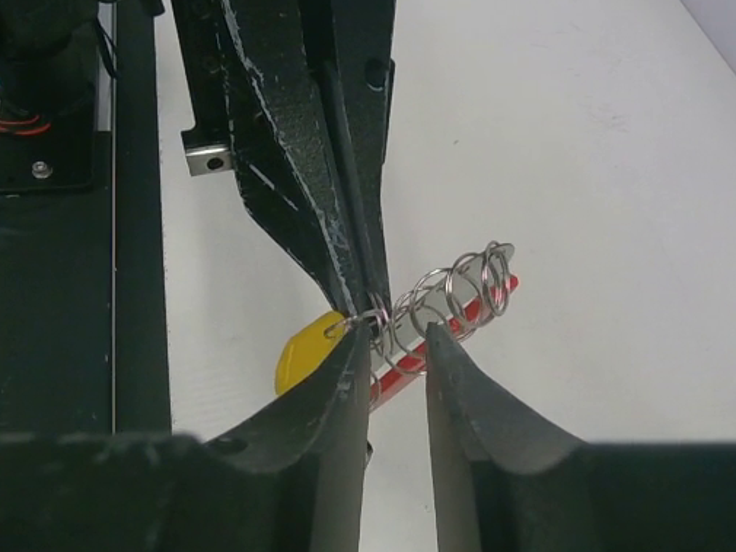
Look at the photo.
Query: the depth at the spot at column 538, row 246?
A) 23.6 cm
B) 50.2 cm
Result: B
Query: For the spot at column 678, row 93 and the spot at column 260, row 351, how much farther from the camera is the first?
A) 43.8 cm
B) 25.0 cm
Result: B
Query: what depth is the spot at column 37, row 332 at
A) 23.2 cm
B) 38.9 cm
C) 65.1 cm
D) 109.1 cm
Result: B
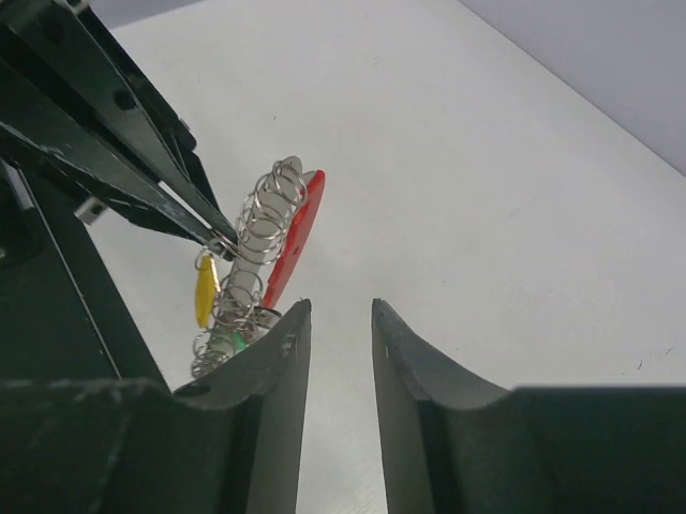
Query: the depth at the spot at column 69, row 124?
A) 7.8 cm
B) 16.9 cm
Result: B
Query: For the spot at column 241, row 99 and the spot at column 153, row 103, how much farther from the camera is the first?
A) 21.5 cm
B) 7.2 cm
C) 12.4 cm
D) 37.1 cm
Result: D
Query: what depth is the spot at column 563, row 79 at
A) 99.9 cm
B) 64.9 cm
C) 42.2 cm
Result: B
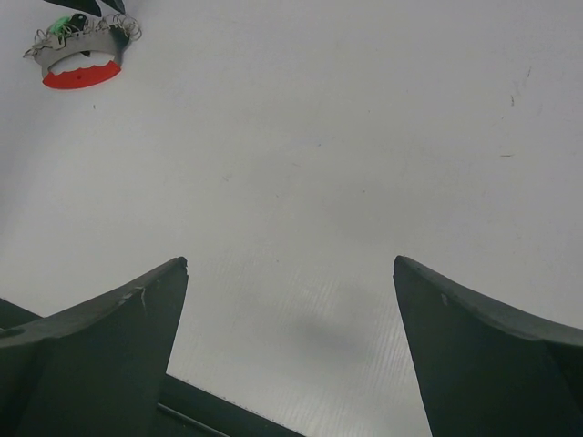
Query: the depth at the spot at column 145, row 133?
A) 22.9 cm
B) 46.0 cm
C) 11.5 cm
D) 92.0 cm
Result: B
Query: what depth is the spot at column 387, row 21 at
A) 85.4 cm
B) 45.0 cm
Result: B
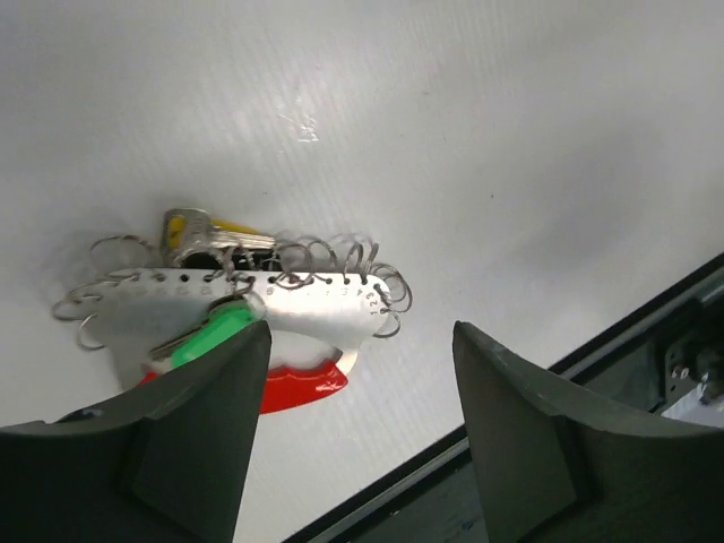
Query: the depth at the spot at column 100, row 154?
A) 5.4 cm
B) 3.0 cm
C) 17.3 cm
D) 9.7 cm
Result: C
Query: what depth is the spot at column 190, row 29 at
A) 17.2 cm
B) 8.1 cm
C) 36.4 cm
D) 77.2 cm
Result: A
